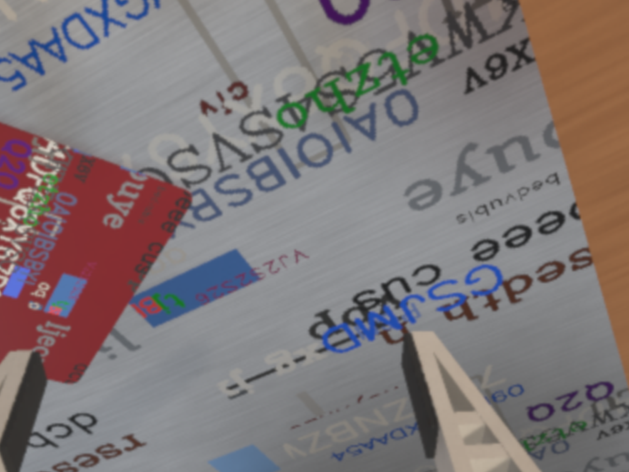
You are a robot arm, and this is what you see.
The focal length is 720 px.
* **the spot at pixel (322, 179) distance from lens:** 18.4 cm.
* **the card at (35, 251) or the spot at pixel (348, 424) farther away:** The spot at pixel (348, 424).
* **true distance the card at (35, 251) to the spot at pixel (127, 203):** 2.9 cm.
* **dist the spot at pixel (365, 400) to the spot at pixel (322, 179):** 10.4 cm.
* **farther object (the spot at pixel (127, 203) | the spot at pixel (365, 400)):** The spot at pixel (365, 400).
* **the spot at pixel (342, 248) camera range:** 20.2 cm.
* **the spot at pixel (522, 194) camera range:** 19.9 cm.
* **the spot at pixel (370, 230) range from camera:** 19.9 cm.
